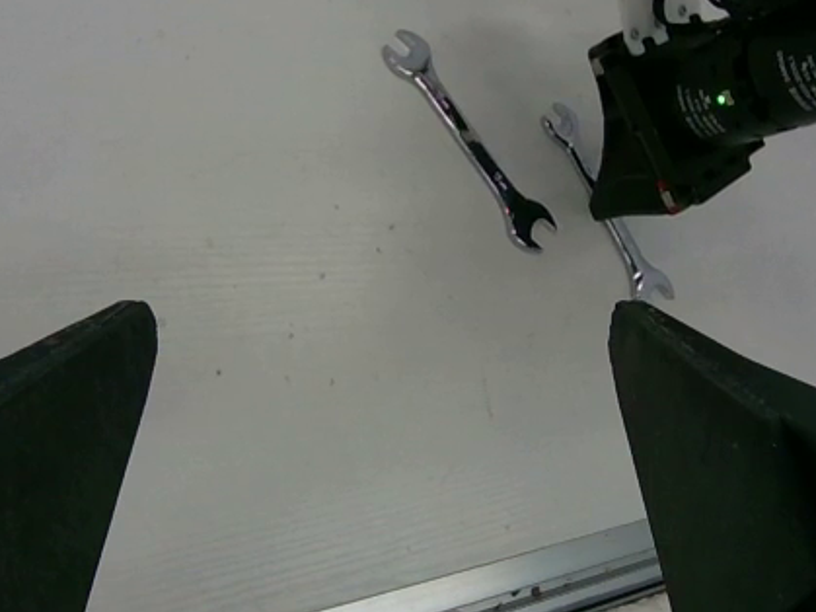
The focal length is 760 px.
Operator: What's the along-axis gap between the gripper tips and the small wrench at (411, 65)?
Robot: 0.278 m.
